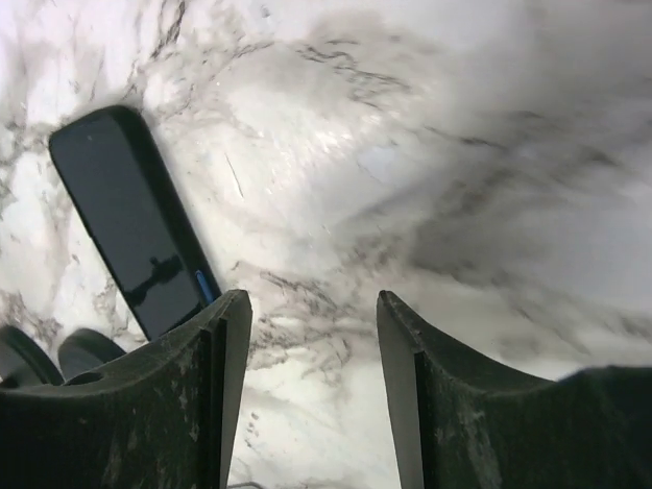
Which one is closer up, point (x=218, y=71) or point (x=537, y=172)?
point (x=537, y=172)
Where along the depth axis is point (x=178, y=164), counting from the camera, in cm?
19.5 cm
Measure how much further back point (x=549, y=239) is relative to point (x=441, y=396). In cm, please.
6.7 cm
Depth estimate for point (x=204, y=153), please. In cm, please.
18.4 cm
Estimate the distance that separates point (x=218, y=71) and point (x=441, y=396). In cm, please.
14.9 cm
How far back from the lens is point (x=165, y=57), in cm?
17.2 cm
Estimate the distance that separates point (x=537, y=172) and point (x=549, y=239). In cm, please.
2.2 cm
